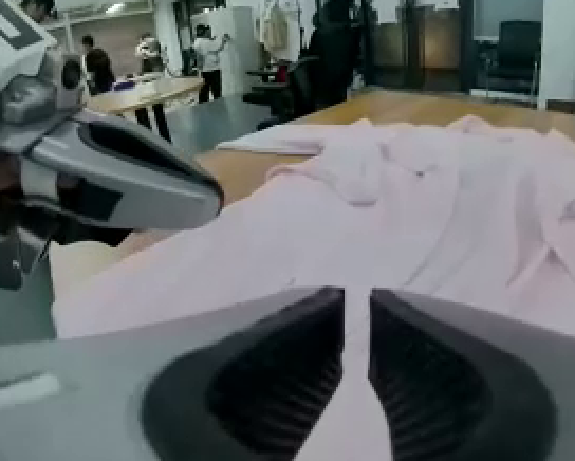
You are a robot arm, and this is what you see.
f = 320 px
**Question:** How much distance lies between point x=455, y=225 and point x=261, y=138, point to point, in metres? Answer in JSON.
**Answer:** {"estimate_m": 0.495}

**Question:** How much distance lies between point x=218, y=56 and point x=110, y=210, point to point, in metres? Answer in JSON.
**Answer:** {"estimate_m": 6.481}

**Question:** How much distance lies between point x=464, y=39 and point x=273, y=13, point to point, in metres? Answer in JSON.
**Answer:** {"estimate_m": 3.100}

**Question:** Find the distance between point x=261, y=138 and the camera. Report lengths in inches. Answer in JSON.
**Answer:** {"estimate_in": 28.1}

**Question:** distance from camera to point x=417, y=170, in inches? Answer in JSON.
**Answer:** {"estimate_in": 18.3}

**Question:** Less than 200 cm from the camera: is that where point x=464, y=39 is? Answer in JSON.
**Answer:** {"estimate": false}

